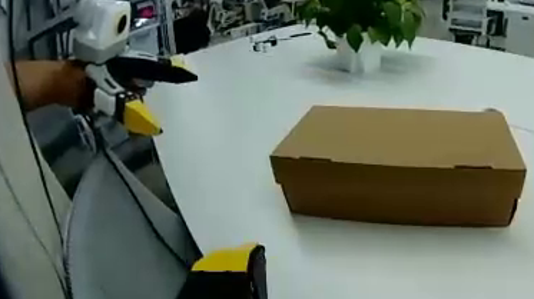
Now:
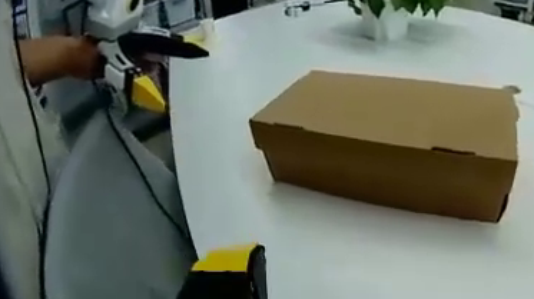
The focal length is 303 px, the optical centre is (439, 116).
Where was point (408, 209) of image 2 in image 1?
[428, 225]
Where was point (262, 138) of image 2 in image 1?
[284, 172]
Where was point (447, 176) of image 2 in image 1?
[465, 190]
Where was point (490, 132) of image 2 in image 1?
[496, 148]
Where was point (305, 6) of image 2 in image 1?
[273, 41]
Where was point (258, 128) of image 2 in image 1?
[280, 162]
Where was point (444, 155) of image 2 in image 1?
[463, 171]
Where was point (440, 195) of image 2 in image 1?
[458, 207]
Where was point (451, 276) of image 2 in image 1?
[481, 275]
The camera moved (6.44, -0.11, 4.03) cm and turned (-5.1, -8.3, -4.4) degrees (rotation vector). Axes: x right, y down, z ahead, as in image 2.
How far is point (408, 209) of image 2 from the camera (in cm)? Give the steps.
Same point in image 1: (428, 225)
Lens distortion: small
Without the rotation = (428, 225) rotated by (5.1, 8.3, 4.4) degrees = (465, 196)
Shift in x = 465 − 408 = 57 px
Pixels from centre = 465 − 439 = 26 px
Depth = (focal length × move right − pixels from centre × move ahead) / shift = (303 × 6.44 − 26 × 4.03) / 57 = (1951.32 − 104.78) / 57 = 1846.54 / 57 = 32.4 cm
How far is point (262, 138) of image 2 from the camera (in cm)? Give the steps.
Same point in image 1: (284, 172)
Lens distortion: too large to triangulate
Depth by eye ≈ 31.2 cm
